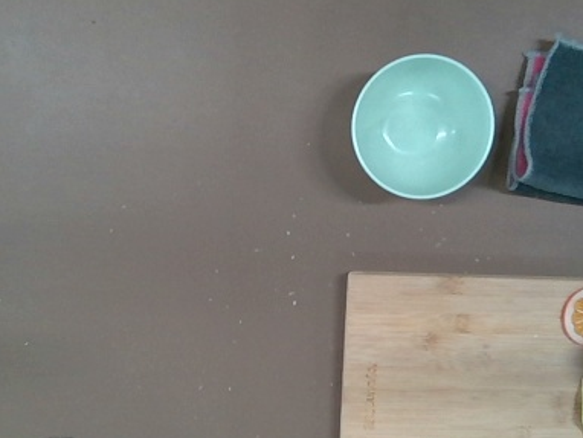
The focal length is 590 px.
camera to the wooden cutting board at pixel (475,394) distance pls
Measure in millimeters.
566 mm.

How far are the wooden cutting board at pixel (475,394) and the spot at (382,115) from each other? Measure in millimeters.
283 mm.

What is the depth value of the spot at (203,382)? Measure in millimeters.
583 mm.

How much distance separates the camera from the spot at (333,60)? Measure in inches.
21.5 in.

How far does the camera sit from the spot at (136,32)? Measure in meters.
0.546 m.

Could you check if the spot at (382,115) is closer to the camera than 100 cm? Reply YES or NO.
YES.

